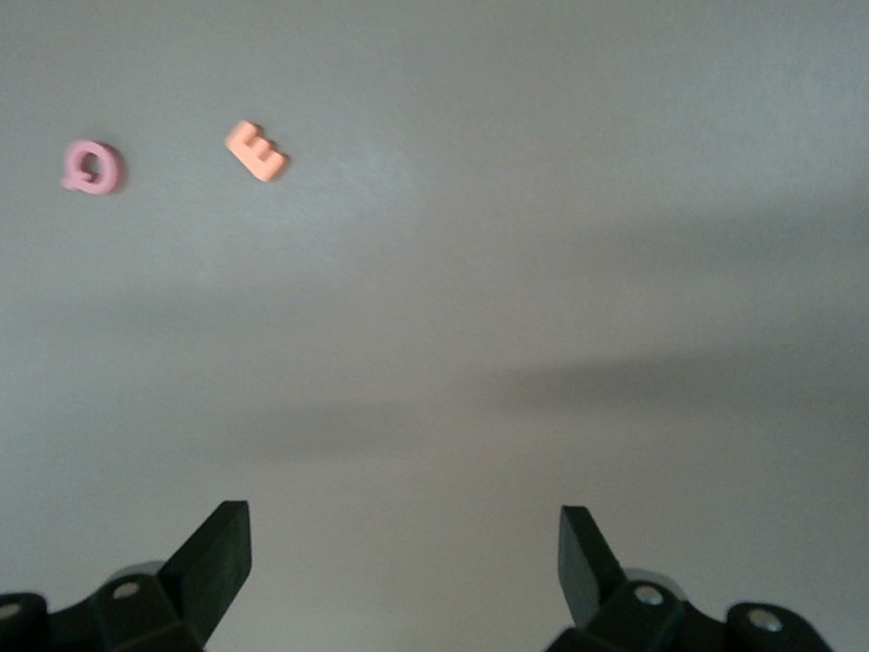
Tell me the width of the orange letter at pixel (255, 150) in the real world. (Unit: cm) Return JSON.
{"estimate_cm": 2.2}
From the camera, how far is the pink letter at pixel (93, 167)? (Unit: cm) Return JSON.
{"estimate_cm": 33.1}
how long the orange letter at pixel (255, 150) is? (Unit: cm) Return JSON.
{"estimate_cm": 3.6}
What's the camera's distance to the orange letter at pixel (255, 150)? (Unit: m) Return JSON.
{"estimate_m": 0.307}
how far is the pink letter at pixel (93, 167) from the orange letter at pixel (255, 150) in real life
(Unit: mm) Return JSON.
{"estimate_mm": 116}
